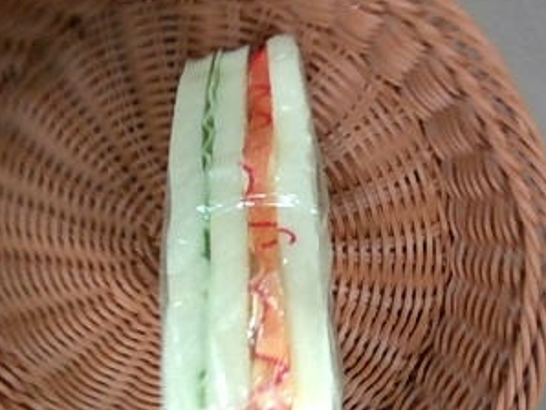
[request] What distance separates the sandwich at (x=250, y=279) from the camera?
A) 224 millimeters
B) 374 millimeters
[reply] A) 224 millimeters
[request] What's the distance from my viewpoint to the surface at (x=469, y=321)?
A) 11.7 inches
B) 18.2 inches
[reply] A) 11.7 inches
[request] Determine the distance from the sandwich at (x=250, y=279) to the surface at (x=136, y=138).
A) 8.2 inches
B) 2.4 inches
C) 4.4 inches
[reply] C) 4.4 inches
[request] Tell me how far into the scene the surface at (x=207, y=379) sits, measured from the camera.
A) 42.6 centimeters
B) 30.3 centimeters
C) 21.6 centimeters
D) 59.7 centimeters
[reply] C) 21.6 centimeters
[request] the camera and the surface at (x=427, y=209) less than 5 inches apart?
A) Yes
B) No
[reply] B) No
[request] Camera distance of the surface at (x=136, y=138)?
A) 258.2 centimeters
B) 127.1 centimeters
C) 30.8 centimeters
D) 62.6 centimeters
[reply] C) 30.8 centimeters
